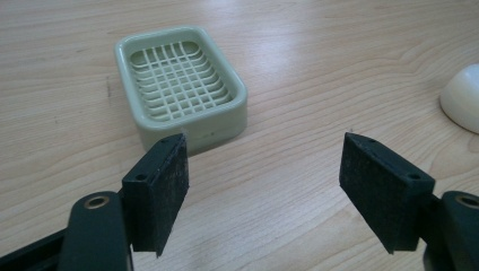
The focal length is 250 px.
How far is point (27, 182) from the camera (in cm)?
16.5
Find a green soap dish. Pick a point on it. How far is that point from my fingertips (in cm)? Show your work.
Where the fingertips would meet: pixel (260, 151), depth: about 11.4 cm
Green soap dish: pixel (185, 88), depth: about 20.8 cm
Forward = object depth - fingertip depth = 20.8 - 11.4 = 9.4 cm
Right of the fingertips: about -5.5 cm
Down from the fingertips: about -4.7 cm
Total distance = sqrt(forward^2 + right^2 + down^2) = sqrt(9.4^2 + (-5.5)^2 + (-4.7)^2) = 11.9 cm
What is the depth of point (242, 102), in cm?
17.7
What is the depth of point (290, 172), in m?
0.181
